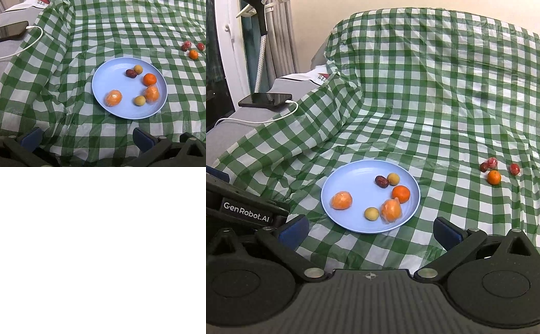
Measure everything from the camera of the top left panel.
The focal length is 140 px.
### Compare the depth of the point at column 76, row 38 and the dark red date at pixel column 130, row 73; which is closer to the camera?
Between the point at column 76, row 38 and the dark red date at pixel column 130, row 73, the one that comes first in depth is the dark red date at pixel column 130, row 73.

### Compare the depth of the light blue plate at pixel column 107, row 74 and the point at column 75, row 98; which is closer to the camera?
Between the light blue plate at pixel column 107, row 74 and the point at column 75, row 98, the one that comes first in depth is the point at column 75, row 98.

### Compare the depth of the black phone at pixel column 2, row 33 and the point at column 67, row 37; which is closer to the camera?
Between the black phone at pixel column 2, row 33 and the point at column 67, row 37, the one that comes first in depth is the black phone at pixel column 2, row 33.

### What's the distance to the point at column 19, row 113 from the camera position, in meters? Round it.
Measured from the camera, the point at column 19, row 113 is 0.20 m away.

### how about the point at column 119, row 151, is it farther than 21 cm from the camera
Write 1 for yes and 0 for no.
1

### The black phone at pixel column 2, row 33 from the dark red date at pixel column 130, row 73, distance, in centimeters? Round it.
The black phone at pixel column 2, row 33 and the dark red date at pixel column 130, row 73 sit about 38 cm from each other.

